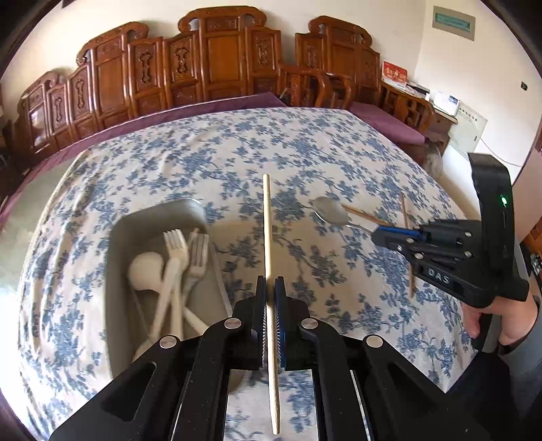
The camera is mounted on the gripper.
Estimate the camera's range to the white spoon at (146, 268).
20.5cm
Point (180, 65) or the grey bin at (159, 217), which one's closer?
The grey bin at (159, 217)
How far away from the viewer does point (196, 69) sit?
87.5cm
